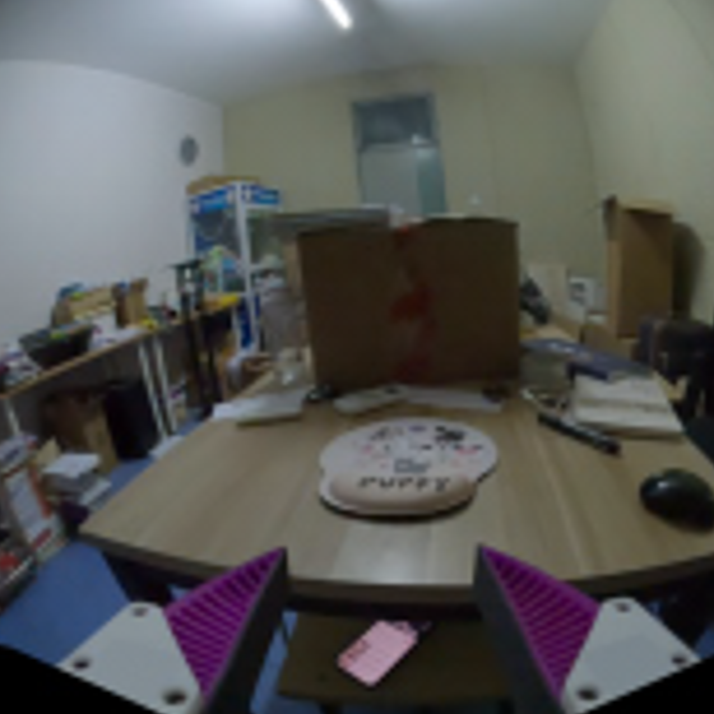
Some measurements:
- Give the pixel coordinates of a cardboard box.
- <410, 299>
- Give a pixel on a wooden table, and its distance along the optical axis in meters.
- <317, 507>, 0.42 m
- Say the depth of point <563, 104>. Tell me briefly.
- Point <563, 104> sits about 3.17 m away.
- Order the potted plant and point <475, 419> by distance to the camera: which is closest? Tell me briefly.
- There isn't a potted plant in this view.
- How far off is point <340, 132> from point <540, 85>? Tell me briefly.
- Just about 2.22 m.
